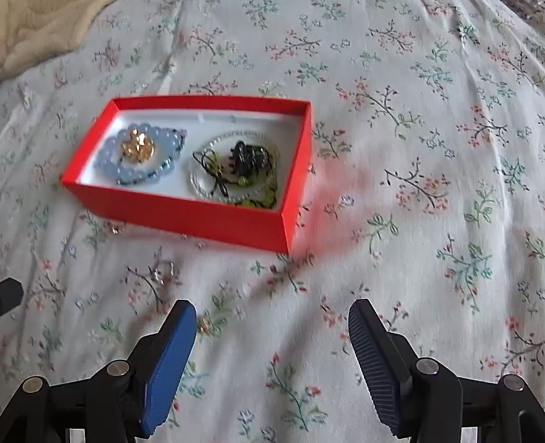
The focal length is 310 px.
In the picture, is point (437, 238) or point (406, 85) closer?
point (437, 238)

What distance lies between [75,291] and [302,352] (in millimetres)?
189

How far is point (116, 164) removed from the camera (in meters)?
0.221

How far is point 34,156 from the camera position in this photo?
30.7 centimetres

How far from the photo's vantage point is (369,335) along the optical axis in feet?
0.292

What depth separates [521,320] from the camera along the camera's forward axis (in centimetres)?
15.9

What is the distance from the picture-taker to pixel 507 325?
0.534 ft

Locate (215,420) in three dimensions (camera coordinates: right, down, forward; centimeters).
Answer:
(-3.7, 12.7, 16.8)

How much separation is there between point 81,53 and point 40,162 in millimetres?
208

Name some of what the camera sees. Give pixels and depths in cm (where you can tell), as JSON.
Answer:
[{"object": "pale blue bead bracelet", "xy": [116, 167]}, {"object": "red box", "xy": [178, 208], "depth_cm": 19.0}, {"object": "clear bead bracelet", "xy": [202, 183]}, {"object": "silver ring", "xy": [164, 272]}]

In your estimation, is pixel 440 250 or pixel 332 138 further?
pixel 332 138

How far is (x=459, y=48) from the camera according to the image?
272mm

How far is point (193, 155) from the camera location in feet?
0.734

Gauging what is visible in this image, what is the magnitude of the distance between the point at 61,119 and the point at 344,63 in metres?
0.351

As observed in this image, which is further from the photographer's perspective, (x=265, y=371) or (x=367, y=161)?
(x=367, y=161)

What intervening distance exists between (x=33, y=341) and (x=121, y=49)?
382 mm

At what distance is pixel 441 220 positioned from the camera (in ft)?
0.667

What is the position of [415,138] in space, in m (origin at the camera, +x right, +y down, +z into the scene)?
(0.122, -0.071, 0.242)
